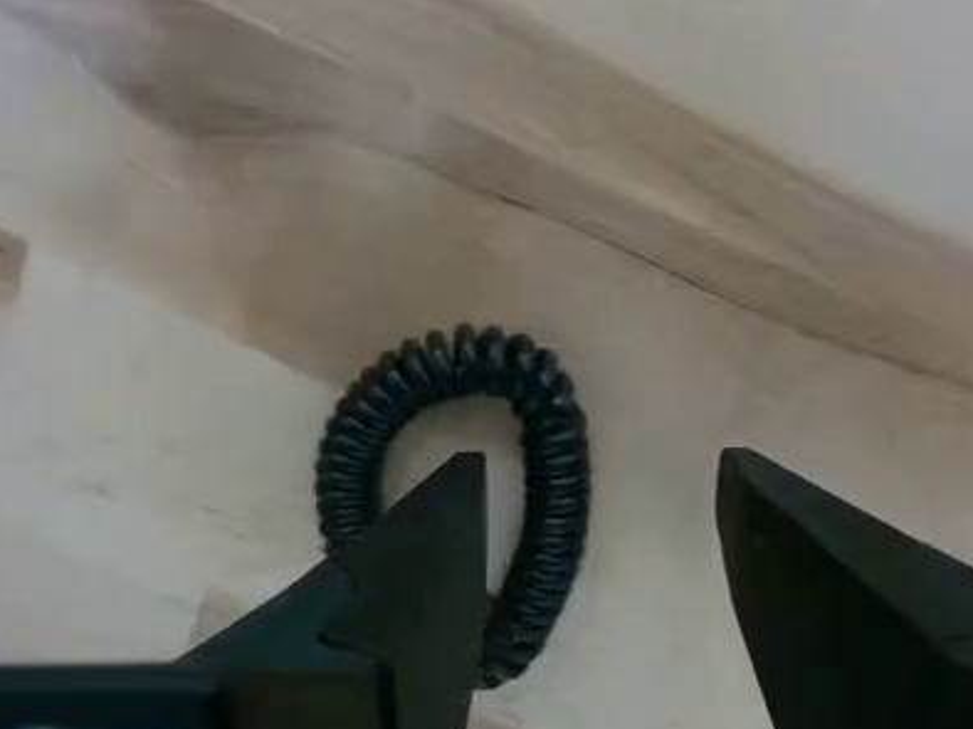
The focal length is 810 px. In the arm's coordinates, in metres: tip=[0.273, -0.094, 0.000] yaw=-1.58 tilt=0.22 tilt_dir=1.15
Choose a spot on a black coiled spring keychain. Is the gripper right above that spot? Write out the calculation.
Black coiled spring keychain: pixel (554, 485)
Going straight down, the gripper lands at: (628, 461)
Gap right in the picture ≈ -0.010 m
Gap up in the picture ≈ -0.004 m
Picture right, in the arm's axes = (cos(yaw), sin(yaw)) = (cos(-1.58), sin(-1.58)) = (-0.009, -1.000)
Picture up, in the arm's axes = (-sin(yaw), cos(yaw)) = (1.000, -0.009)
Move = gap right × picture right + gap up × picture up = -0.010 × (-0.009, -1.000) + (-0.004) × (1.000, -0.009) = (-0.004, 0.010) m
Goal = tip + move = (0.273, -0.094) + (-0.004, 0.010) = (0.269, -0.084) m
Distance to move = √((-0.004)² + 0.010²) = 0.011 m
Lined up (within 0.02 m)? 0.011 < 0.02, so yes
